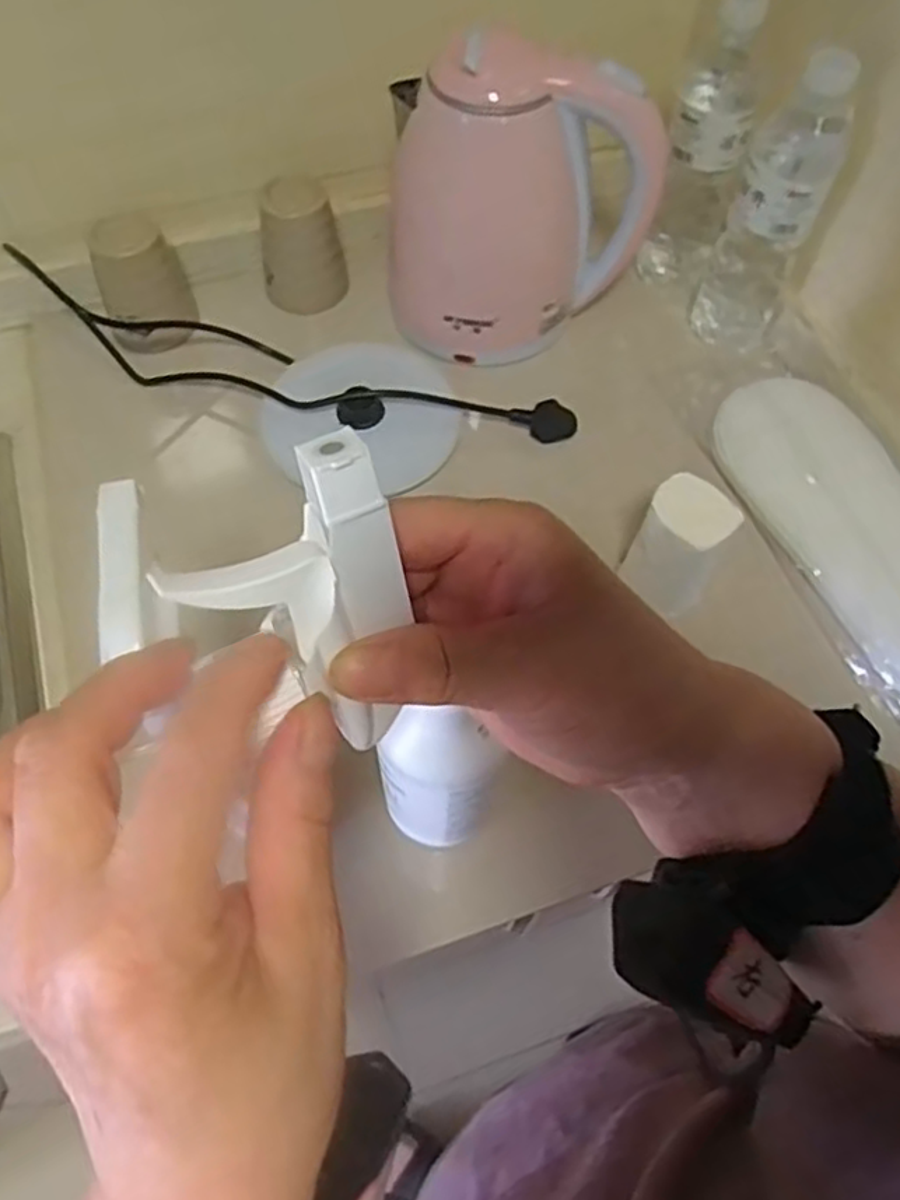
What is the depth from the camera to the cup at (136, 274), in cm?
67.7
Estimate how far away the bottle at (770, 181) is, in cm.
61.8
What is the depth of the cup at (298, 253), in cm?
70.2
